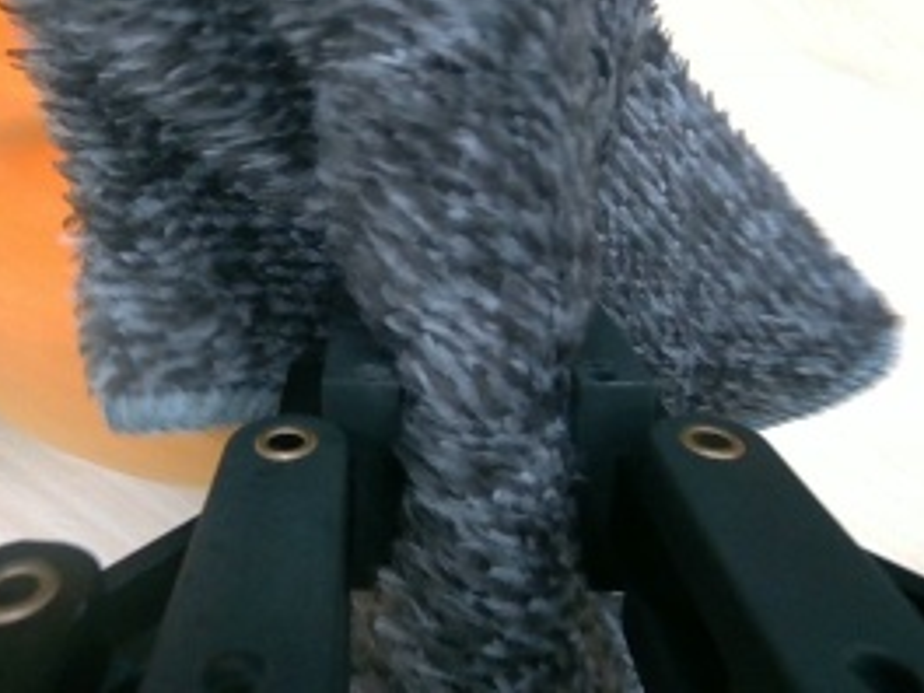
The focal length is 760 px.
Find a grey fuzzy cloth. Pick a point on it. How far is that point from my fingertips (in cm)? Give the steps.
Where the fingertips would meet: pixel (447, 316), depth ≈ 11.2 cm
Grey fuzzy cloth: pixel (435, 117), depth ≈ 7.1 cm
Ahead = object depth - fingertip depth = 7.1 - 11.2 = -4.1 cm
Right of the fingertips ≈ -0.4 cm
Down from the fingertips ≈ -2.1 cm
Straight-line distance = √(ahead² + right² + down²) = √((-4.1)² + (-0.4)² + (-2.1)²) = 4.6 cm
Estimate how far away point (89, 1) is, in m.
0.075
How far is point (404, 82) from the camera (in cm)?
7.0
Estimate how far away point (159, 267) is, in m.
0.091
